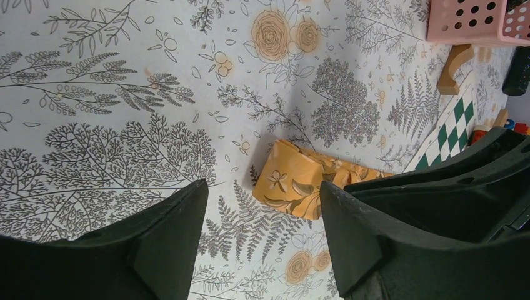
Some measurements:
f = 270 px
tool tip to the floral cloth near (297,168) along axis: 4.5 centimetres
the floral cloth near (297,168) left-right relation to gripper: right
